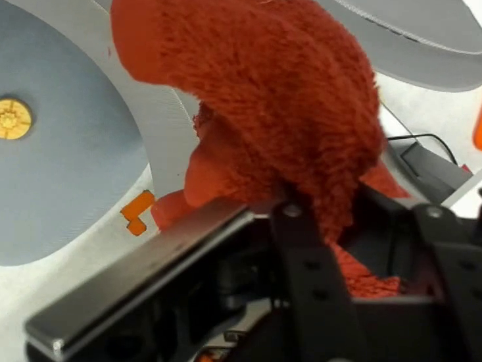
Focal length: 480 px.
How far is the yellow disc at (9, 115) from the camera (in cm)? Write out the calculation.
True size ~ 7.2 cm
Edge pixels: (6, 139), (12, 98)
Apparent size = sqrt((12 - 6)**2 + (139 - 98)**2) = 41 px
Distance from the camera = focal length * true size / apparent size = 480 * 7.2 / 41 = 84.3 cm
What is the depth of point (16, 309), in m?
1.448
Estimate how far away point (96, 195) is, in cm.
91.7
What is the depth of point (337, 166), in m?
0.145
